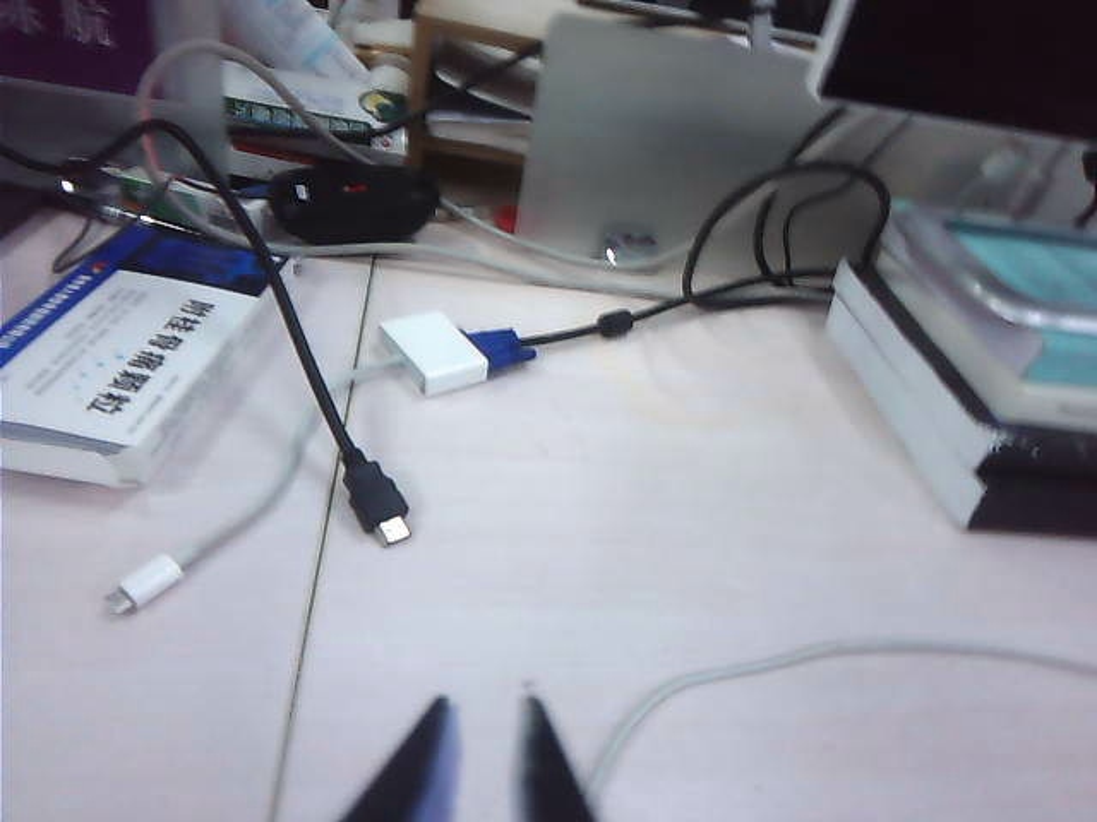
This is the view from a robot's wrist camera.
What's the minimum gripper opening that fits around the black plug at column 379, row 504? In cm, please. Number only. 2.0
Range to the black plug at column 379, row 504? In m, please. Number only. 0.342
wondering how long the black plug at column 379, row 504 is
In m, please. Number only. 0.046
